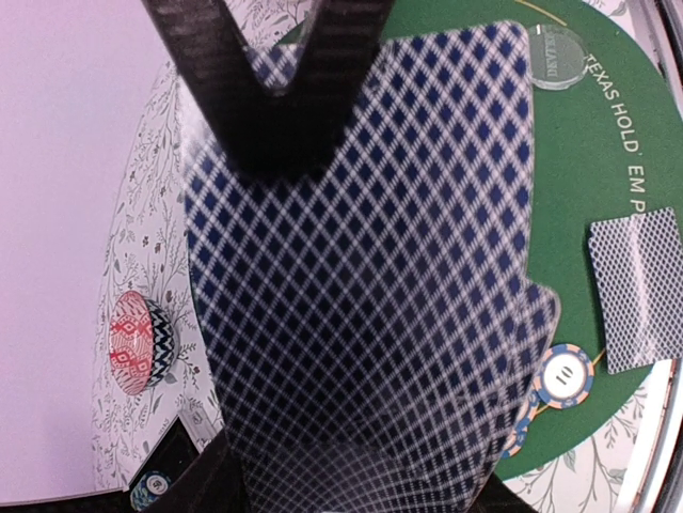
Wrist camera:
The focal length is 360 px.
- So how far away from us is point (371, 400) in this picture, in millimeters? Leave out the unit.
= 60
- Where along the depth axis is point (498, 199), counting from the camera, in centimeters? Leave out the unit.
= 4.7
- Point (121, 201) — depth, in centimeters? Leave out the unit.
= 53.2
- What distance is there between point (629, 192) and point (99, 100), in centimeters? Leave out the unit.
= 70.0
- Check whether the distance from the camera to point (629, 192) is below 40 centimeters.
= Yes
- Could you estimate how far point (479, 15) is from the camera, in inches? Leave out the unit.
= 10.2
